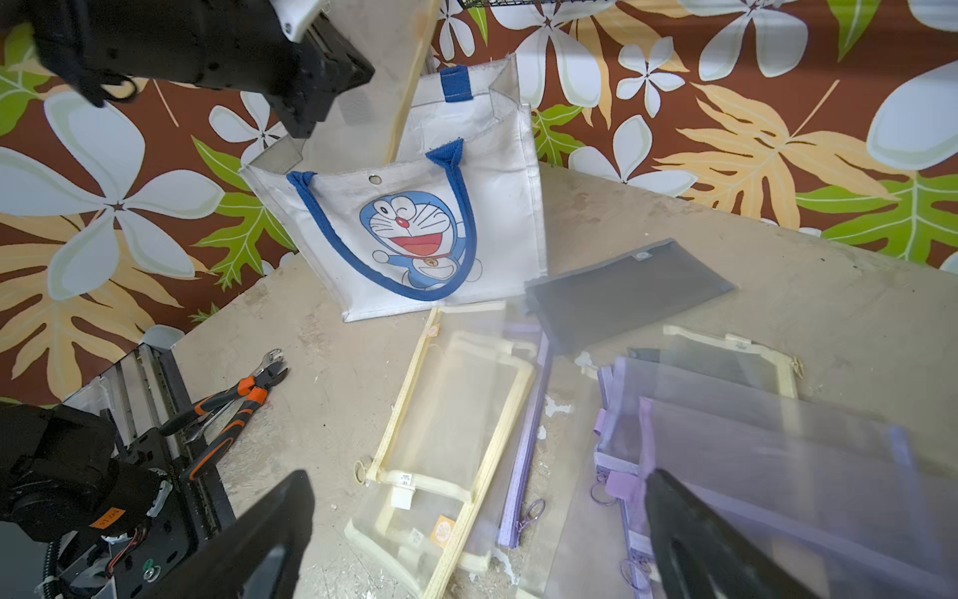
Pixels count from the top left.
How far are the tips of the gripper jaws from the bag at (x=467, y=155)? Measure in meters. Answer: 0.28 m from the fingertips.
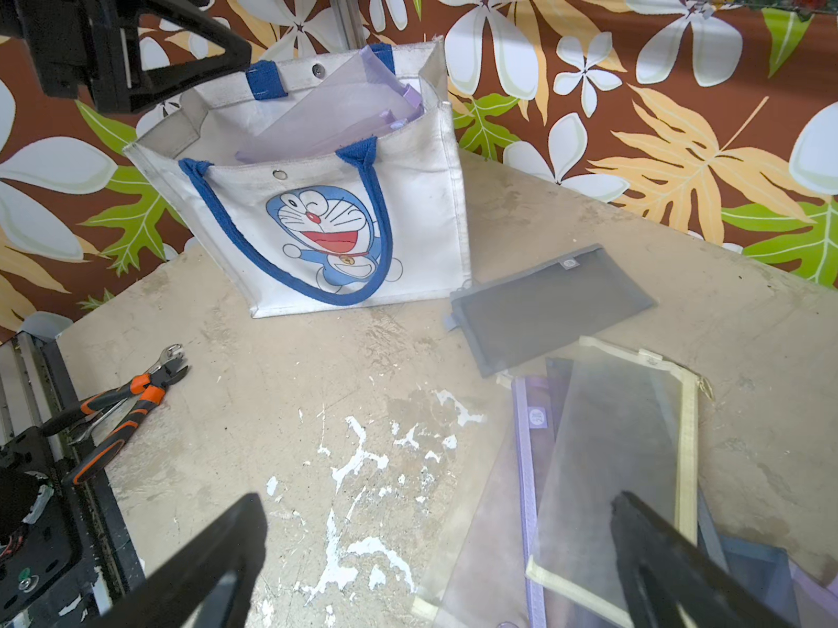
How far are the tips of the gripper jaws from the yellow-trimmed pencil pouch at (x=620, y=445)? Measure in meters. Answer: 0.28 m from the fingertips.
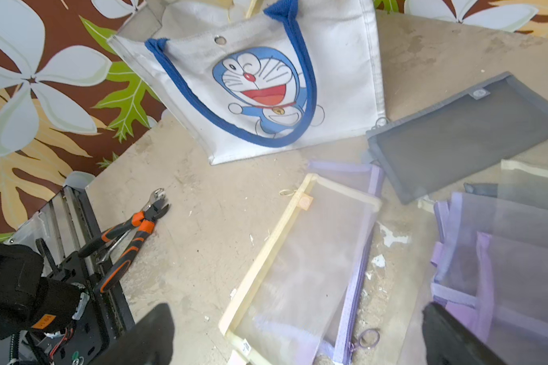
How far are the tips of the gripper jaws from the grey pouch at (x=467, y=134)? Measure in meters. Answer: 0.37 m from the fingertips.
